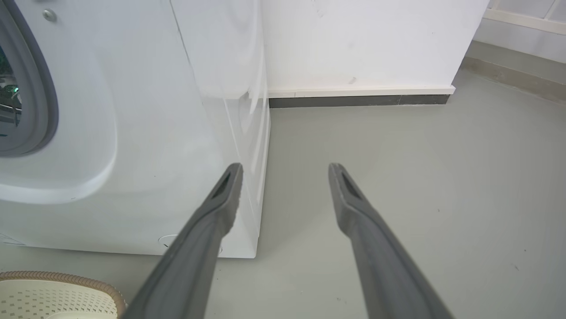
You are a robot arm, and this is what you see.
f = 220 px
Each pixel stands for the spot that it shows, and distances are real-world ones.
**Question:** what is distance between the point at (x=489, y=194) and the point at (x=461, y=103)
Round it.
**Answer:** about 18 in

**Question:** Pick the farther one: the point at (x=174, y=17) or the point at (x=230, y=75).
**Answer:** the point at (x=230, y=75)

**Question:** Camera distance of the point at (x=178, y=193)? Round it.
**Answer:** about 11 in

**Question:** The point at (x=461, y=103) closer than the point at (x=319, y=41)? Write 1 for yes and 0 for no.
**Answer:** 0

